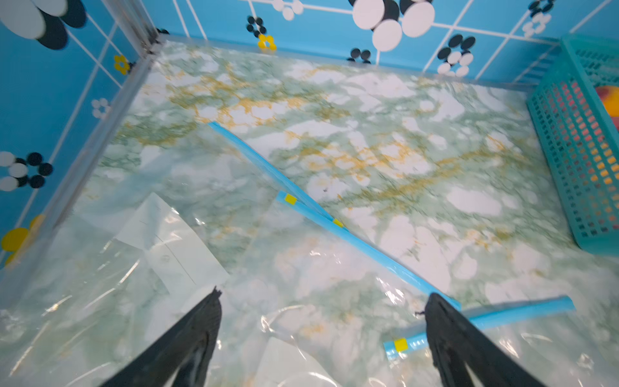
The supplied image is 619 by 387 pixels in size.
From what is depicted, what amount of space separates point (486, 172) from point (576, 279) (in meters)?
0.172

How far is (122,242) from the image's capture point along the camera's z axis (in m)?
0.266

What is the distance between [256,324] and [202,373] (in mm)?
184

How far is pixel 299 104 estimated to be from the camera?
0.389m

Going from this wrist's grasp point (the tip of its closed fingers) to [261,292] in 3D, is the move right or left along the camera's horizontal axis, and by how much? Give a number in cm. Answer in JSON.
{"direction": "left", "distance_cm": 6.9}

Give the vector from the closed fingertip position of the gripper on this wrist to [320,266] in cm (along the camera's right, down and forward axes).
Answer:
(0.2, 5.1, 18.1)

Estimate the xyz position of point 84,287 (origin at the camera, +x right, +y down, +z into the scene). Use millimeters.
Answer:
(-265, 111, 244)

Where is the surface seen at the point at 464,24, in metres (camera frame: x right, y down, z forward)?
(0.253, -0.258, 0.378)

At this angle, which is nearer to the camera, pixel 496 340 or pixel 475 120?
pixel 496 340

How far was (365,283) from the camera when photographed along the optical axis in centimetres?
27.3

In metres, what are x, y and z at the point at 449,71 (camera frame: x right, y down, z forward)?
(0.270, -0.215, 0.450)

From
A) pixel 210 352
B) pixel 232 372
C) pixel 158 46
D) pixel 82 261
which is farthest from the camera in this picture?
pixel 158 46

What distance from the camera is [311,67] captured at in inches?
17.08

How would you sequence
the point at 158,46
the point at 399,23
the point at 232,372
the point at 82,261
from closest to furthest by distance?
the point at 232,372 → the point at 82,261 → the point at 399,23 → the point at 158,46

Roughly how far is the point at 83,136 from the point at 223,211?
0.821ft

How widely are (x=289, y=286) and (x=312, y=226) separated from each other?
0.248 feet

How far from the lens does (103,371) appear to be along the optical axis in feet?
0.712

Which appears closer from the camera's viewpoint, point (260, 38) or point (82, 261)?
point (82, 261)

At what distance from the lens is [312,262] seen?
0.911 ft

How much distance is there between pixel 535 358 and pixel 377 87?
0.431 m

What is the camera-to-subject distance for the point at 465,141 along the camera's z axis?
38.5 cm

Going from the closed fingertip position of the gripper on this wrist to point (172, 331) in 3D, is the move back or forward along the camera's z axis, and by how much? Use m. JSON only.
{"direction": "back", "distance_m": 0.026}

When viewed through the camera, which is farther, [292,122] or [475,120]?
[475,120]

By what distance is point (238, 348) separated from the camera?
9.21 inches

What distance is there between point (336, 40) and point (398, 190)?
292 millimetres

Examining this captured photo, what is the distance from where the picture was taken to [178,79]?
39.1cm

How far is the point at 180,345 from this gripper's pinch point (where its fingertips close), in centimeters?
5.2
